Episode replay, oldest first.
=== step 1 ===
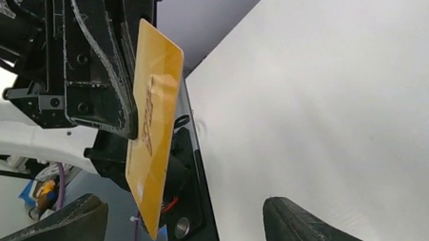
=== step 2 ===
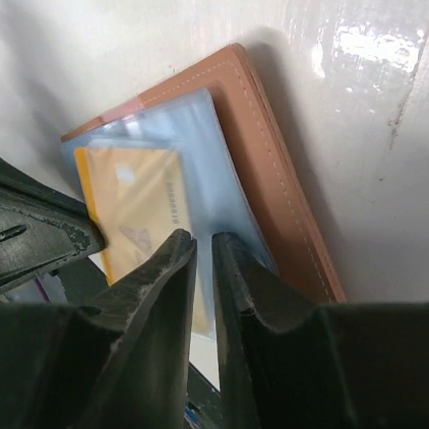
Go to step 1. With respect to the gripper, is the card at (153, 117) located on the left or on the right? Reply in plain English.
My answer: left.
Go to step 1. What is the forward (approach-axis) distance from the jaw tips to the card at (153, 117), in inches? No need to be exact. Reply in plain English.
1 inch or so.
